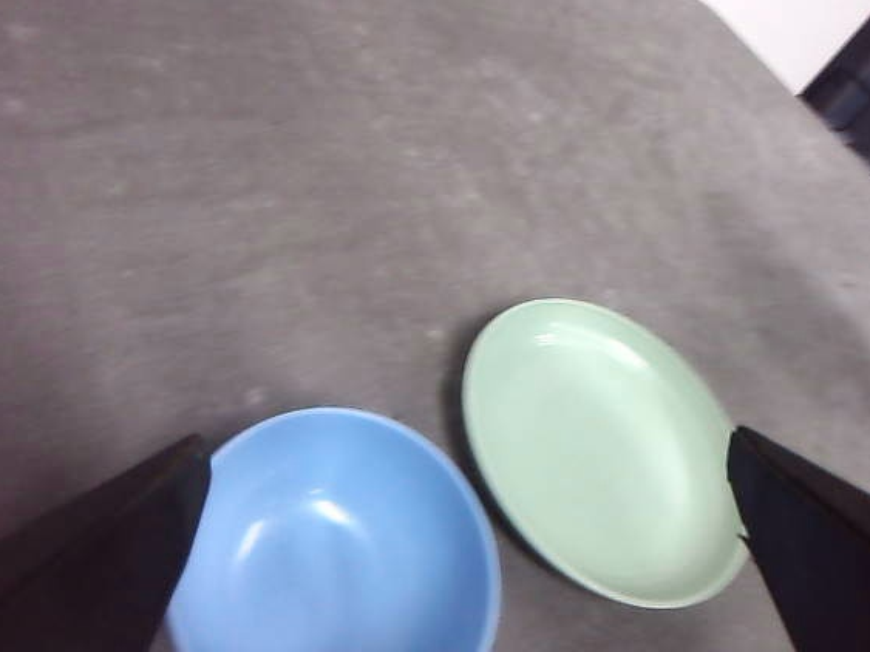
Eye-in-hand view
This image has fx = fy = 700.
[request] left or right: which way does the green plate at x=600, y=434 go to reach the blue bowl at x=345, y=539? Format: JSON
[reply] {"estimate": "left"}
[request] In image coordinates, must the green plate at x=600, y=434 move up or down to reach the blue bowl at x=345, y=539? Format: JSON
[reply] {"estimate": "down"}
